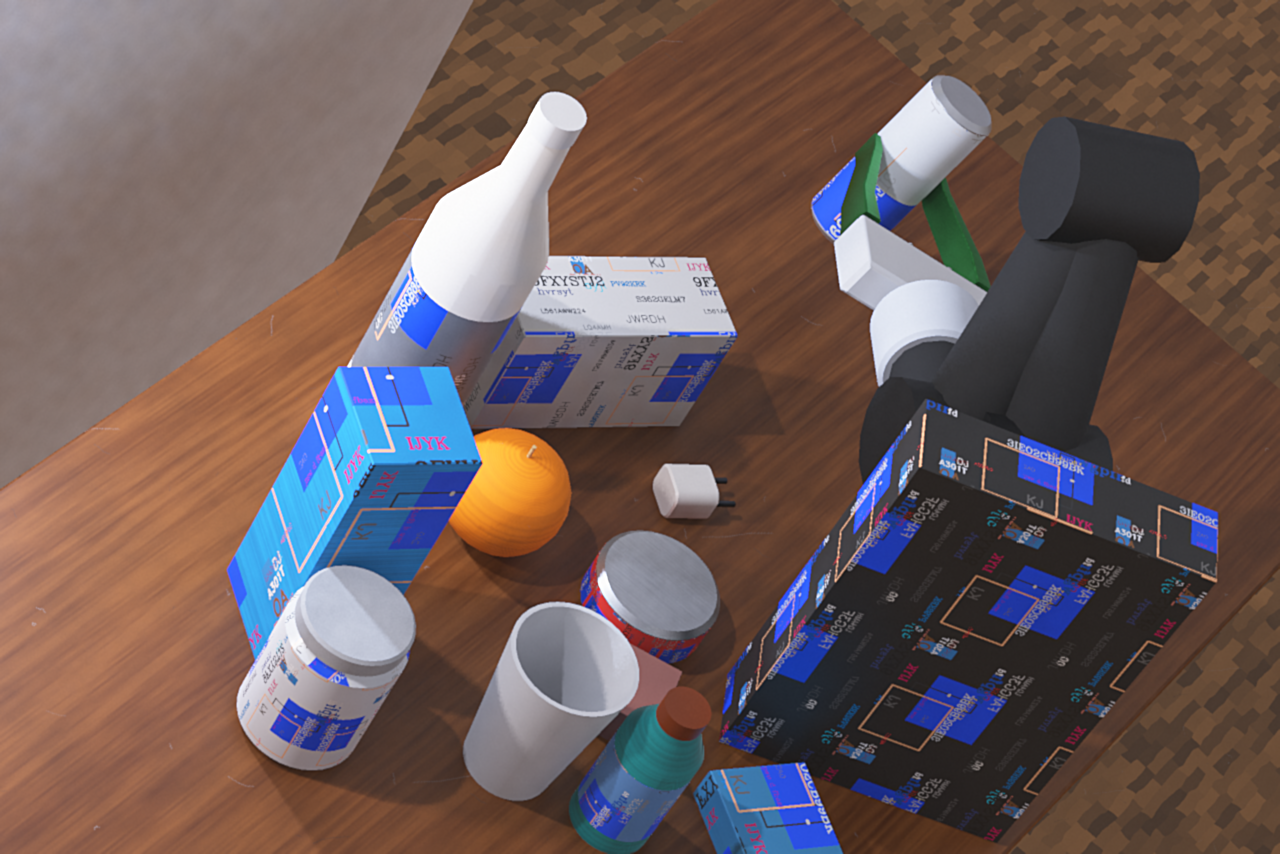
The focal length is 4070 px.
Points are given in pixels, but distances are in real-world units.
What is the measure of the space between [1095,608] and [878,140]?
0.455 m

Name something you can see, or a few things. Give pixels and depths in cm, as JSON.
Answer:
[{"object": "jar", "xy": [327, 668], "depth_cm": 233.4}, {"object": "can", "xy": [653, 593], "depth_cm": 255.7}]

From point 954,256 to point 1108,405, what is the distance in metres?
0.228

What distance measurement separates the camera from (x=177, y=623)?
2.435 metres

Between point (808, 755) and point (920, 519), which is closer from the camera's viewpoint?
point (920, 519)

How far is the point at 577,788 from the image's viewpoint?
246.7cm

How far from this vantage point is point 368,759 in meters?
2.429

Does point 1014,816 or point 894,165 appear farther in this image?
point 894,165

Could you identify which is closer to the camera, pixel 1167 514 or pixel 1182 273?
pixel 1167 514

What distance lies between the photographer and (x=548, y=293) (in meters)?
2.597

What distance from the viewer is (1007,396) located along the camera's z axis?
250.2 cm

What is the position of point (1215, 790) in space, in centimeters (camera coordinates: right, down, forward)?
(53.6, 33.8, 379.0)

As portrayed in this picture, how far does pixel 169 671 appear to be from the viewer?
2410 millimetres

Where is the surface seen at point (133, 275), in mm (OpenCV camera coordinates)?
(-384, -115, 3085)

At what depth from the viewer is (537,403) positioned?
2.632 metres

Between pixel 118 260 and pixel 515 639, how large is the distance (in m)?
0.758

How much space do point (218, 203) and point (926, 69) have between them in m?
1.334

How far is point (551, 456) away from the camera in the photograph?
2544 millimetres
